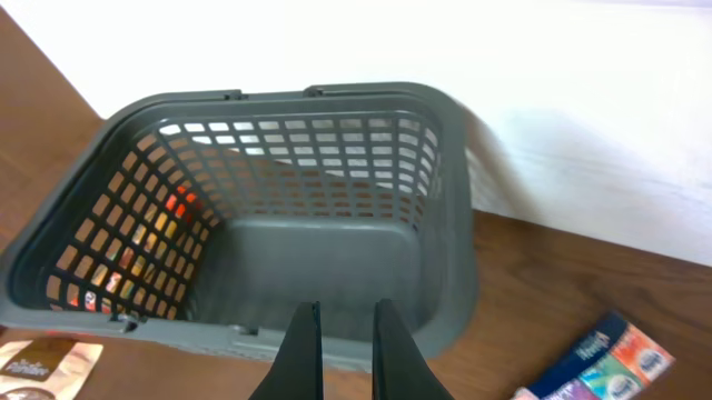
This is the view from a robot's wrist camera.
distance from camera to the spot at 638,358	40.4 cm.
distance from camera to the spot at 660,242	50.8 cm.
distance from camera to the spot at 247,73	58.5 cm.
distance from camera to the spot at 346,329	50.4 cm.
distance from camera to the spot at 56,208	37.7 cm.
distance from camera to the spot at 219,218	61.8 cm.
